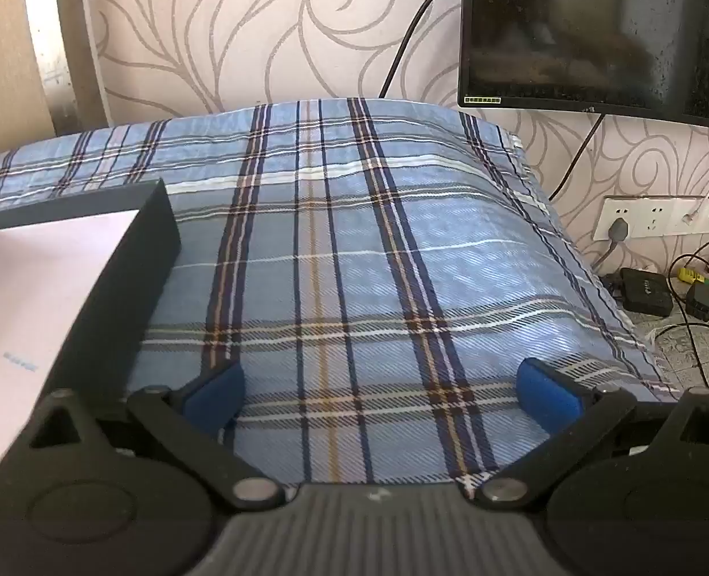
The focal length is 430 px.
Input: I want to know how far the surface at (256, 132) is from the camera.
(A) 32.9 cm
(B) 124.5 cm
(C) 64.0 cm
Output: A
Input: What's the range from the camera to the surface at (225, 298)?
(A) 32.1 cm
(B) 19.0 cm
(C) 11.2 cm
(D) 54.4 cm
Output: B
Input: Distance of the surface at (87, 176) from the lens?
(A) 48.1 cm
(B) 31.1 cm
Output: B
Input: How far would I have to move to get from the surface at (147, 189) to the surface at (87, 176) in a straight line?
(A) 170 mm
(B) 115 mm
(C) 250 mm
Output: A
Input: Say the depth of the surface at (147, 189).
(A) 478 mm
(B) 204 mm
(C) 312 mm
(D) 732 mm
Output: B
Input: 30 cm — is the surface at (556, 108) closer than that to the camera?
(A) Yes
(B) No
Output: B
